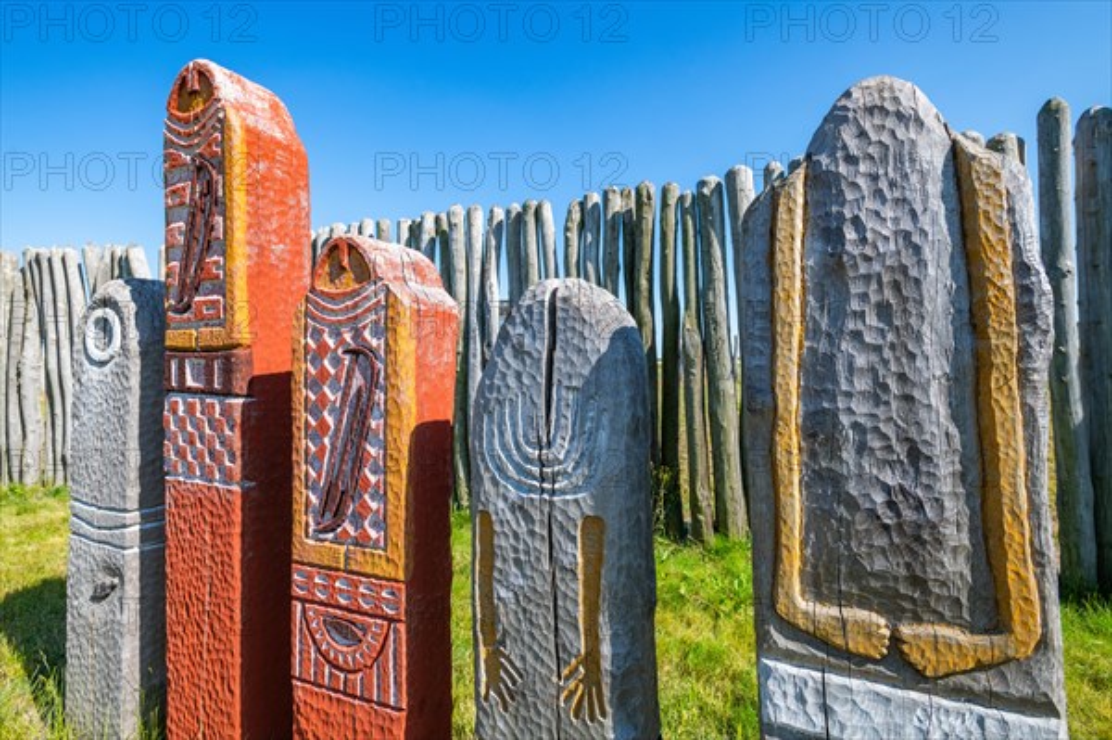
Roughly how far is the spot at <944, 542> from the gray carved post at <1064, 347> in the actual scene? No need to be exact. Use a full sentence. distance from the spot at <944, 542> to the gray carved post at <1064, 347> is roughly 9 feet
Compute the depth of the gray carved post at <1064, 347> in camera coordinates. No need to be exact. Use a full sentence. Relative to the camera, the gray carved post at <1064, 347> sits at a depth of 12 feet.
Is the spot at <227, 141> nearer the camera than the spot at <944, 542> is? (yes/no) No.
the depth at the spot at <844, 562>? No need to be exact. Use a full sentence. Relative to the camera, the spot at <844, 562> sits at a depth of 5 feet.
